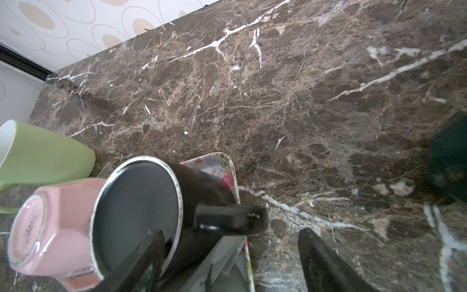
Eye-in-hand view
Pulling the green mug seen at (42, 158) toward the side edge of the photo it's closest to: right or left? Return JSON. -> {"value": "left"}
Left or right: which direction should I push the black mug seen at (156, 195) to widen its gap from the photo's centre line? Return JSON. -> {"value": "left"}
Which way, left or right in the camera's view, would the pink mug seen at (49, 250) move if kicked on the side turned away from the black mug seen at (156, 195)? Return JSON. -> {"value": "right"}
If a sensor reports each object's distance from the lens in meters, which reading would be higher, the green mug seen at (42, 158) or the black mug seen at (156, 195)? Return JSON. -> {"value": "the green mug"}
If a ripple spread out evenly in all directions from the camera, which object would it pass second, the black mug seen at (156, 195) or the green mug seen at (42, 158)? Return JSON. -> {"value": "the green mug"}
